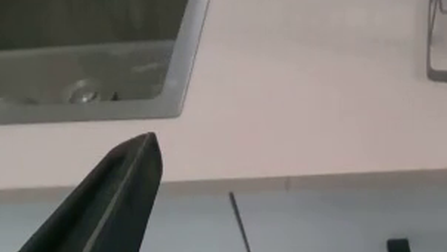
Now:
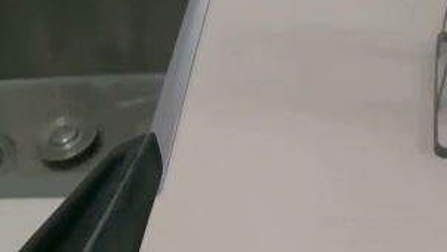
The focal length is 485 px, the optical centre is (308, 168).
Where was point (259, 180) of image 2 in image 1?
[268, 101]
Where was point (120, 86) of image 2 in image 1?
[134, 52]
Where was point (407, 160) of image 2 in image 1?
[402, 83]
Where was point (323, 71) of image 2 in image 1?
[325, 14]
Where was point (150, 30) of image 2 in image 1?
out of view
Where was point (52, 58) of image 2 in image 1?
[70, 27]
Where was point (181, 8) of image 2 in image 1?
out of view
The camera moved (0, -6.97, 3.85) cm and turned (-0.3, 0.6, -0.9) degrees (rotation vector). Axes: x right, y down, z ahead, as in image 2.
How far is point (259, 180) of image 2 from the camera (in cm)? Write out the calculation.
Same point in image 1: (268, 101)
Lens distortion: small
Without the rotation = (268, 101) rotated by (0.3, -0.6, 0.9) degrees = (264, 98)
Parallax in y = 98 − 180 = -82 px
Pixels from centre = 98 − 168 = -70 px
Depth = (focal length × move down − pixels from centre × move ahead) / parallax = (485 × (-6.97) − (-70) × 3.85) / (-82) = (-3380.45 − (-269.5)) / (-82) = -3110.95 / (-82) = 37.9 cm
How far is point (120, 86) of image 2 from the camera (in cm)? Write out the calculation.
Same point in image 1: (134, 52)
Lens distortion: small
Without the rotation = (134, 52) rotated by (0.3, -0.6, 0.9) degrees = (130, 46)
Parallax in y = 46 − 86 = -40 px
Pixels from centre = 46 − 168 = -122 px
Depth = (focal length × move down − pixels from centre × move ahead) / parallax = (485 × (-6.97) − (-122) × 3.85) / (-40) = (-3380.45 − (-469.7)) / (-40) = -2910.75 / (-40) = 72.8 cm
